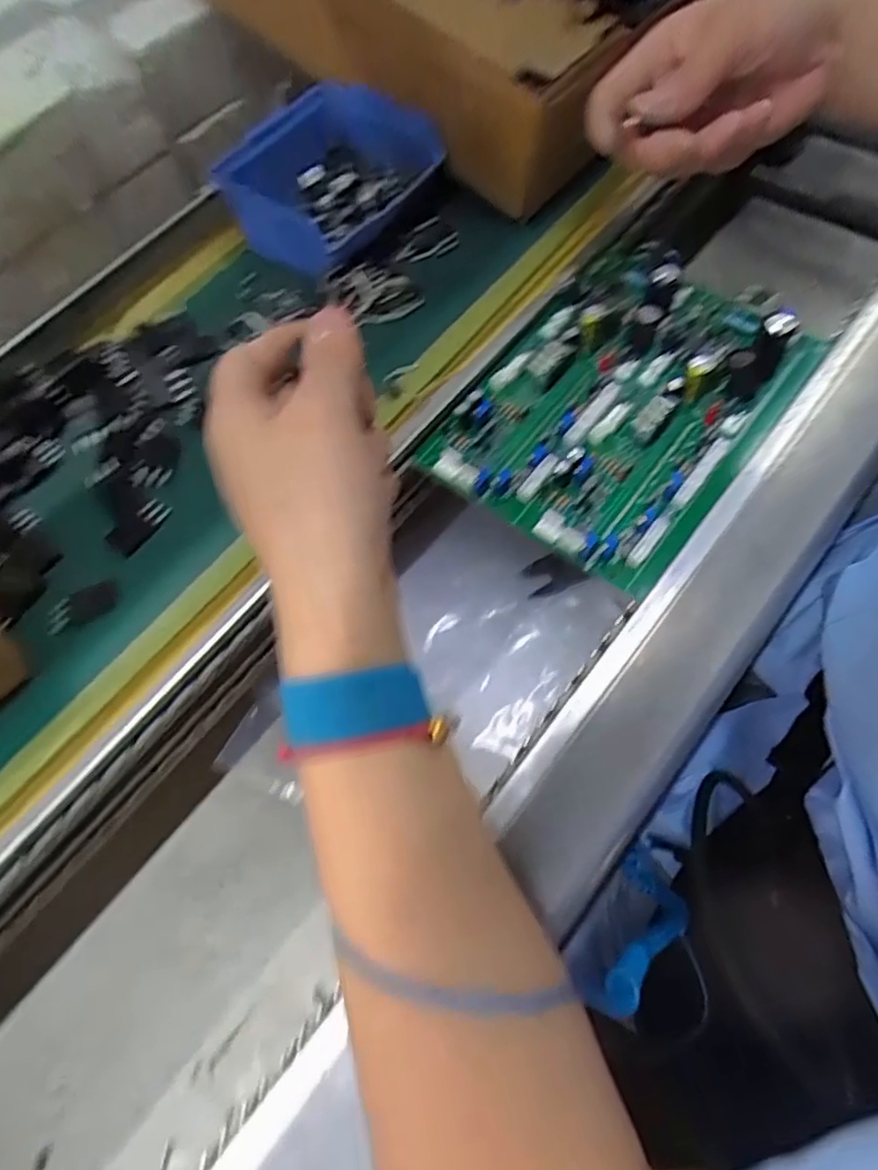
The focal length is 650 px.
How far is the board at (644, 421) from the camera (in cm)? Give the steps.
Endpoints: (784, 310), (588, 571)
Real size: about 16.0 cm
Apparent size = sqrt((784 - 588)^2 + (571 - 310)^2) = 326 px
Distance from the camera = focal length * real size / apparent size = 650 * 16.0 / 326 = 31.9 cm
